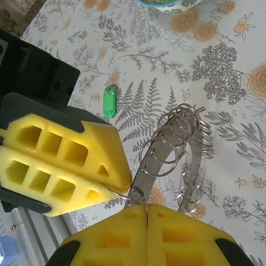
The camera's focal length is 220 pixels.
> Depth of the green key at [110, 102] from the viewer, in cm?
32.3
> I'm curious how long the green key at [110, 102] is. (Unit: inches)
2.0
